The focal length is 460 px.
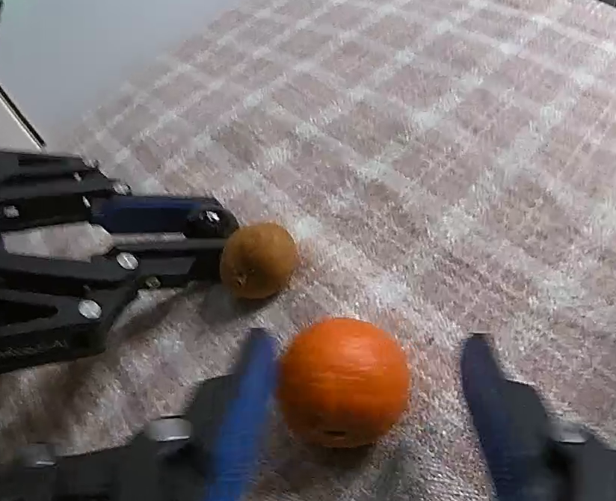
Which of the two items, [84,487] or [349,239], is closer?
[84,487]

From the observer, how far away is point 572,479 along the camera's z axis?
6.0 centimetres

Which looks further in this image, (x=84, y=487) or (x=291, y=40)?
(x=291, y=40)

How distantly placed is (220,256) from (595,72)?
8.23 inches

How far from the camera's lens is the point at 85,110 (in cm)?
36.6

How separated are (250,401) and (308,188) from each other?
0.431 ft

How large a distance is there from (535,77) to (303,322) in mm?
170

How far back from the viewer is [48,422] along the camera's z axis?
0.589 feet

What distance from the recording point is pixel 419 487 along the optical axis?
0.124 m

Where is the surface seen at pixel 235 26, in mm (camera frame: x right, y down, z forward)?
(-63, -179, 338)

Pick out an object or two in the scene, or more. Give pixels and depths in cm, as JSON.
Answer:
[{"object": "kiwi", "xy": [259, 259], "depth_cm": 17.1}]

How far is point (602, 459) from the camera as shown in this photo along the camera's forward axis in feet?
0.206

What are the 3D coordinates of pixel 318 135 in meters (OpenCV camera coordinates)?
(0.005, -0.058, 0.229)

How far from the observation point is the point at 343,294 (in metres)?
0.171

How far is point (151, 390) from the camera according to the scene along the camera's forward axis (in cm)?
17.3

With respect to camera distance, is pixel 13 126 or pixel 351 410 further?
pixel 13 126

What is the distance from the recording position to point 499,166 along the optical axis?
7.20 inches

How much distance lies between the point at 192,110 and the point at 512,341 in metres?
0.232
